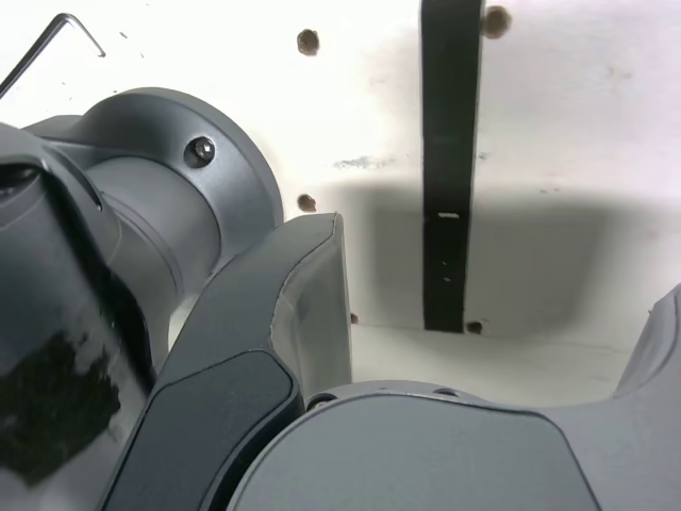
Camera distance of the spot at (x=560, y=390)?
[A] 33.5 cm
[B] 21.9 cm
[B]
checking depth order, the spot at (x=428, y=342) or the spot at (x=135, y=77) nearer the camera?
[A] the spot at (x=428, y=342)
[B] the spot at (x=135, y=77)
[B]
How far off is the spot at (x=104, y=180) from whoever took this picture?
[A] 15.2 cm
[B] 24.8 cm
[A]
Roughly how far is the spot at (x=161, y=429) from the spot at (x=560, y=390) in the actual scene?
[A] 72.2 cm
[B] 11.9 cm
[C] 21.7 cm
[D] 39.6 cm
[C]
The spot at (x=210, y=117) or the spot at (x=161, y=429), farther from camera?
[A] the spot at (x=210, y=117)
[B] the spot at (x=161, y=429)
[A]
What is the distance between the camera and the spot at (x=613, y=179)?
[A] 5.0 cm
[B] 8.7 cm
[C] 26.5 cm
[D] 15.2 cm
[D]
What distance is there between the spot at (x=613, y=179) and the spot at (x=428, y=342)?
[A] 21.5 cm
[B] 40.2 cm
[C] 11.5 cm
[C]
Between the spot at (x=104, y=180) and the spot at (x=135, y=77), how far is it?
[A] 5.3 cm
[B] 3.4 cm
[A]
